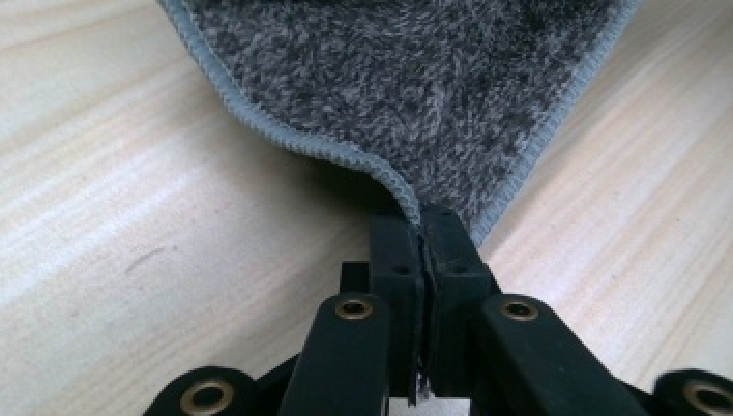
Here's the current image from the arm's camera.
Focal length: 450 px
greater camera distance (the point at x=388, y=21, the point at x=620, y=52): The point at x=620, y=52.
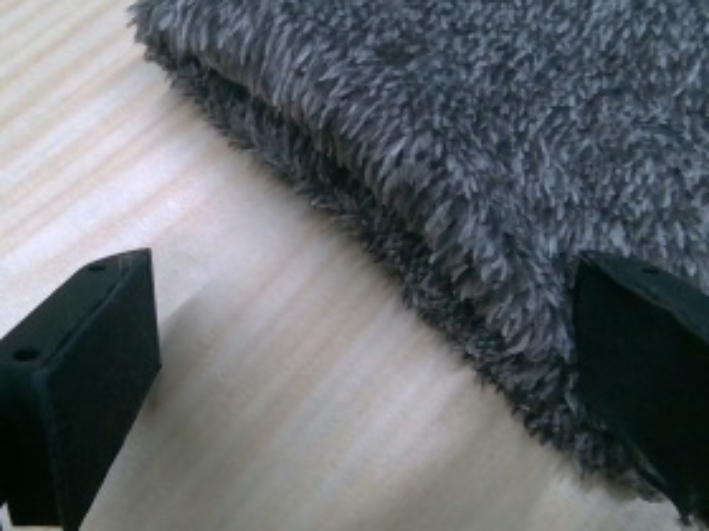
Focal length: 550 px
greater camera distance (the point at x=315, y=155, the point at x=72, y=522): The point at x=315, y=155.
